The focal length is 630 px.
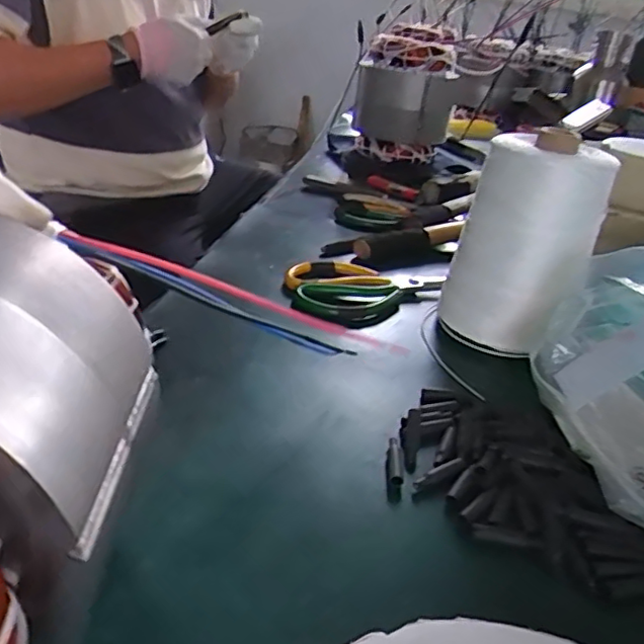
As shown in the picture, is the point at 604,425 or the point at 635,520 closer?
the point at 635,520

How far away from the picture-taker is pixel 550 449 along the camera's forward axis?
1.313ft

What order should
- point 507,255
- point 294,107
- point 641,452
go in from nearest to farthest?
point 641,452 < point 507,255 < point 294,107

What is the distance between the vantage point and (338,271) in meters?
0.608

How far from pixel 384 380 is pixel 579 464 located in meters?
0.143

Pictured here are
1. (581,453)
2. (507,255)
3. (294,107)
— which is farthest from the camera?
(294,107)

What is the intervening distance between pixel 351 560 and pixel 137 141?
840 mm

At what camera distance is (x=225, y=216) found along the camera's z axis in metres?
1.155

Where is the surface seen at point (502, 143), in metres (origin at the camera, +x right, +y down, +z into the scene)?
(0.137, -0.135, 0.475)

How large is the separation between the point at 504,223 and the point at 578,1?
1.061 m

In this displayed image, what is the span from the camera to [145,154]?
990 mm

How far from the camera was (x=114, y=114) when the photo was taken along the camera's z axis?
38.05 inches

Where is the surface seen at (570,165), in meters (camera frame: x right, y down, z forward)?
(0.176, -0.111, 0.445)

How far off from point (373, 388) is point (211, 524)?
0.167 meters

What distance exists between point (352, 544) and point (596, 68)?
39.54 inches

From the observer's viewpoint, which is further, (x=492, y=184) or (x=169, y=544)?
(x=492, y=184)

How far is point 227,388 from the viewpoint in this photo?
1.456ft

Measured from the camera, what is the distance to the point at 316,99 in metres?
2.374

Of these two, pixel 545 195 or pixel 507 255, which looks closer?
pixel 545 195

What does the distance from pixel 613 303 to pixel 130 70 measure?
71.8cm

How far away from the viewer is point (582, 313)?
17.61 inches

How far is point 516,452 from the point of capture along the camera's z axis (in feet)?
1.267

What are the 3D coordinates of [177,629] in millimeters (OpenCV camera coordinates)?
(-63, 134, 273)
